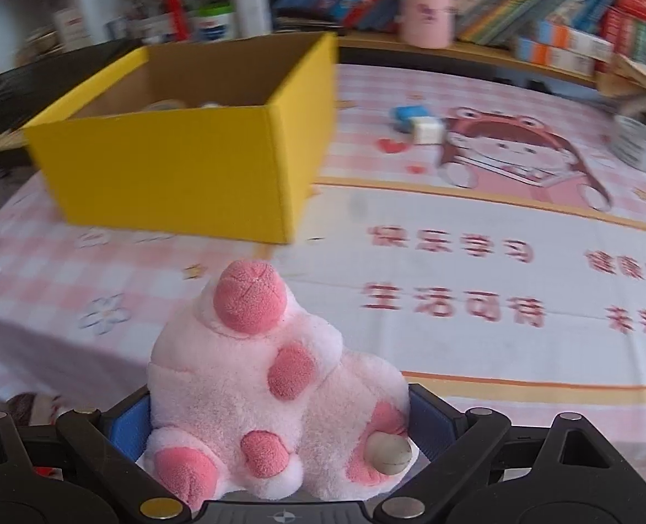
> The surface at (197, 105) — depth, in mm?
467 mm.
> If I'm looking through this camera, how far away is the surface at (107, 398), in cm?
30.7 cm.
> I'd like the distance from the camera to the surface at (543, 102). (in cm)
55.4 cm.
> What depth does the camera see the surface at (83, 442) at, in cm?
6.7 cm.
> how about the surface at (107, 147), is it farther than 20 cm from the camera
Yes.
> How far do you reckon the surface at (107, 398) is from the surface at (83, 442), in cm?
28.8 cm.
